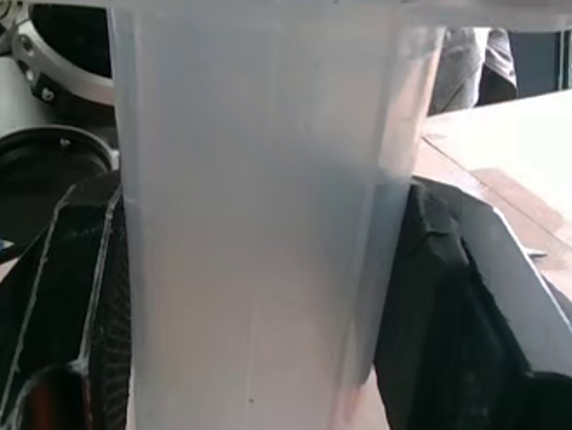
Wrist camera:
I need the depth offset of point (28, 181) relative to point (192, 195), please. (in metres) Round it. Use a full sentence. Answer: How much farther point (28, 181) is than point (192, 195) from the camera: 0.17 meters.
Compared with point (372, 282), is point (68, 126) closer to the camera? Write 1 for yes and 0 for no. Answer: 0
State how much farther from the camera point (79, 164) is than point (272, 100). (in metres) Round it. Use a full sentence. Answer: In this image, point (79, 164) is behind point (272, 100) by roughly 0.18 meters.
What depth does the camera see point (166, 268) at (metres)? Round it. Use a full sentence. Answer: The camera sees point (166, 268) at a depth of 0.08 meters.
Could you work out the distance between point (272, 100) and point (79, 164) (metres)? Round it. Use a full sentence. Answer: The distance separating point (272, 100) and point (79, 164) is roughly 0.20 meters.
